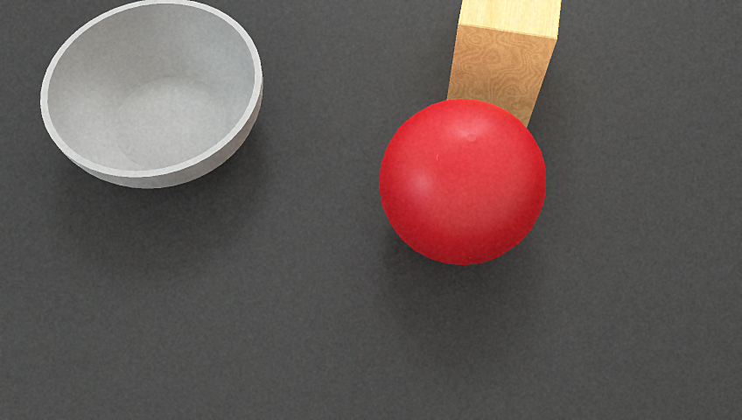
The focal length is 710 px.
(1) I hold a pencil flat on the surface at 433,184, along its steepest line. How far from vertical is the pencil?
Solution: about 53 deg
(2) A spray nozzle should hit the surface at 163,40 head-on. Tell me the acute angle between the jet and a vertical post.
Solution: about 53 deg
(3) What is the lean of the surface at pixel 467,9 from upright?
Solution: about 90 deg
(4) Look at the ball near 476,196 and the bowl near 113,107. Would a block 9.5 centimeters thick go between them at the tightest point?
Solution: nope
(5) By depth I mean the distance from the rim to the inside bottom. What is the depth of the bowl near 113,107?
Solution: about 3.0 centimeters
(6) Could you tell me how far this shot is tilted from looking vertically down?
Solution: about 27 deg
